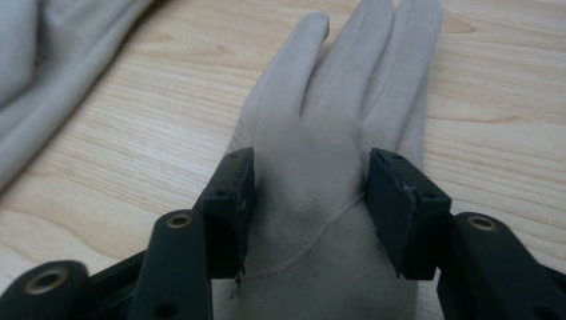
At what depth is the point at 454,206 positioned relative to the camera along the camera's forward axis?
111 mm

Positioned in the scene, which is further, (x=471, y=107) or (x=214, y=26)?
(x=214, y=26)

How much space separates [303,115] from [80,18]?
134 mm

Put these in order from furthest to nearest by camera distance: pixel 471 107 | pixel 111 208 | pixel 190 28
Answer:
pixel 190 28
pixel 471 107
pixel 111 208

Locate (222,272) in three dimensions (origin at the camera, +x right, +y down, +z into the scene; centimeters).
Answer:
(-1.4, 2.7, 6.9)

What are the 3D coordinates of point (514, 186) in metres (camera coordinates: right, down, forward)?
(0.094, 0.011, 0.116)

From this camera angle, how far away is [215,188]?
69mm

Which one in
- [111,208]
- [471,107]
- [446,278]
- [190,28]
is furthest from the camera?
[190,28]

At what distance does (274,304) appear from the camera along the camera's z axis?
78 mm

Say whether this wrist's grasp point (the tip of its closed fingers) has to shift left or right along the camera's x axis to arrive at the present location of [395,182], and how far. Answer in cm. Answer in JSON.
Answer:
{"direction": "right", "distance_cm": 2.0}

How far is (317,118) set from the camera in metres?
0.102

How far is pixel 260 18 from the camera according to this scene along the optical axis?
0.175 metres

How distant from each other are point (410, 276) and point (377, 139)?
0.048 meters

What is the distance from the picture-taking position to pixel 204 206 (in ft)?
0.216

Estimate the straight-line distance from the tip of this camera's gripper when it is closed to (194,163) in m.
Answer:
0.048

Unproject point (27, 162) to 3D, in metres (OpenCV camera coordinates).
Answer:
(-0.108, 0.001, 0.122)

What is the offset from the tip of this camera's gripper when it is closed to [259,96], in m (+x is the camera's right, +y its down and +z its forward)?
(-0.018, -0.031, 0.002)

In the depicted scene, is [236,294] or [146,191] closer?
[236,294]

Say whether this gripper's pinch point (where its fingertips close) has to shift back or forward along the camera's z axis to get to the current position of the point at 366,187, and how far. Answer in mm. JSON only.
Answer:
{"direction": "back", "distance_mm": 19}

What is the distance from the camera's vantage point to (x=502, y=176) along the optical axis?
0.389ft

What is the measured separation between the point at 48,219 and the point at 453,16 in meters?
0.231

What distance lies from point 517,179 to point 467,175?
0.020 metres

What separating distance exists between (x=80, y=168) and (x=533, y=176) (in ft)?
0.621

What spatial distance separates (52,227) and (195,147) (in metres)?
0.061

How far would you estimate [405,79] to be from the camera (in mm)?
111

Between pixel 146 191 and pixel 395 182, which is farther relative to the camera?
pixel 146 191

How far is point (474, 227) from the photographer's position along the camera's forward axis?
62mm
